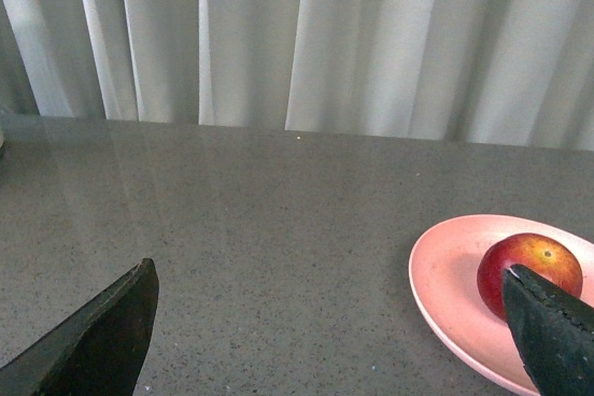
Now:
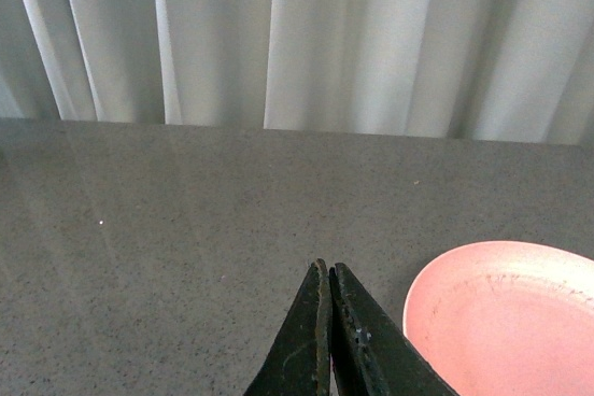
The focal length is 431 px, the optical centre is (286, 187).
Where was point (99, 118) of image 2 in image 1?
[141, 119]
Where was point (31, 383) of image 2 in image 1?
hidden
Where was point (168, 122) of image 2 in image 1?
[201, 123]
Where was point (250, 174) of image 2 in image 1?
[276, 165]
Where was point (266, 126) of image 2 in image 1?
[287, 128]
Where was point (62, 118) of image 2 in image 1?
[108, 118]
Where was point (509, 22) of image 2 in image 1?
[497, 41]
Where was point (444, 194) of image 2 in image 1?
[442, 183]
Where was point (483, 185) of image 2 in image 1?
[475, 178]
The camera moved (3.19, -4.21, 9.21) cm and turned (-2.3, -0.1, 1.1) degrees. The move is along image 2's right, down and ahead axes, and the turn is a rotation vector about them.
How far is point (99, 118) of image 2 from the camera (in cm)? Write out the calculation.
Match in image 1: (141, 119)
Lens distortion: small
Corrected for the turn = (141, 119) rotated by (2.3, 0.1, -1.1) degrees = (139, 104)
Disparity in x = 139 - 99 = 40 px
Pixels from centre = 139 - 286 = -147 px
Depth = (focal length * move right - pixels from centre * move ahead) / disparity = (431 * 3.19 - (-147) * 9.21) / 40 = (1374.89 - (-1353.87)) / 40 = 2728.76 / 40 = 68.2 cm
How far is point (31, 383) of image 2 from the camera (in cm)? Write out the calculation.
Match in image 1: hidden, so can't triangulate
Estimated depth ≈ 31.1 cm
